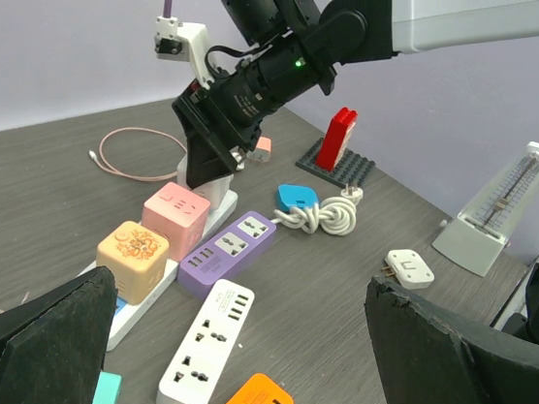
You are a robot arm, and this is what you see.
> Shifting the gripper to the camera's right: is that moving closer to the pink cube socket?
No
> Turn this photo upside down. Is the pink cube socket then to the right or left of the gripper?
Right
